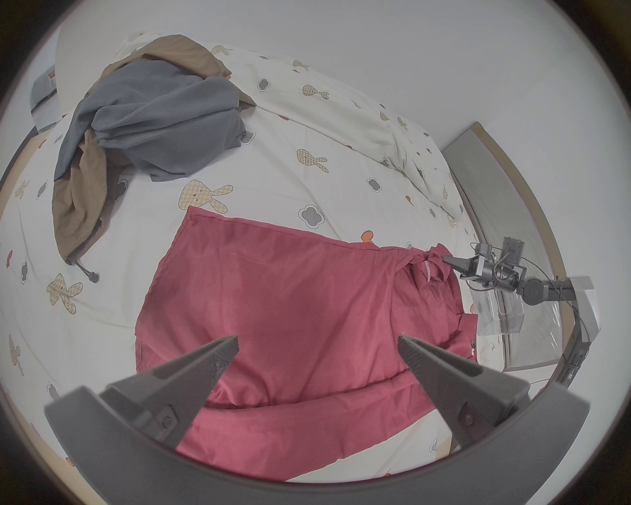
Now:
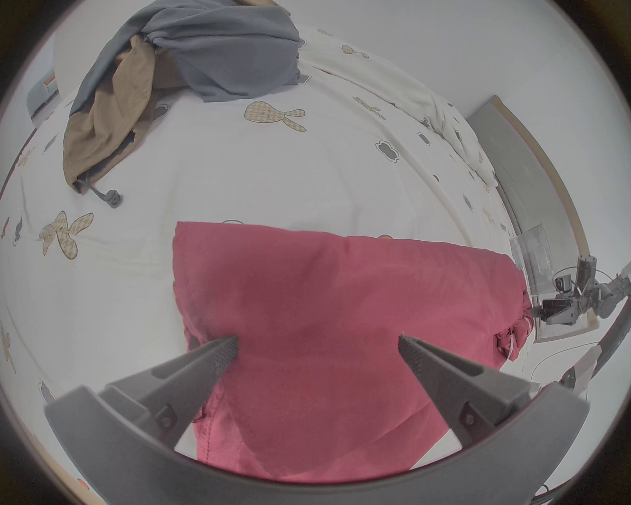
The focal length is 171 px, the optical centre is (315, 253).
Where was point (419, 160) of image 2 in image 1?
[352, 216]
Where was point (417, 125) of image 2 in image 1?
[373, 168]
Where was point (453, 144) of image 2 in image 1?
[414, 181]
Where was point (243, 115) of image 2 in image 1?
[178, 200]
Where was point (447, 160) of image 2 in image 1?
[398, 205]
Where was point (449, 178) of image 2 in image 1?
[392, 227]
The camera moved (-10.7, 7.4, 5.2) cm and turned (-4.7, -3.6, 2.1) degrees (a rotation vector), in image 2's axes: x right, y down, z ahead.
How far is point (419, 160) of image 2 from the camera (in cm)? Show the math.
Match in image 1: (352, 216)
Lens distortion: too large to triangulate
Depth by eye ~ 27.3 cm
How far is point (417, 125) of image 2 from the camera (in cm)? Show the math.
Match in image 1: (373, 168)
Lens distortion: too large to triangulate
Depth by eye ~ 37.5 cm
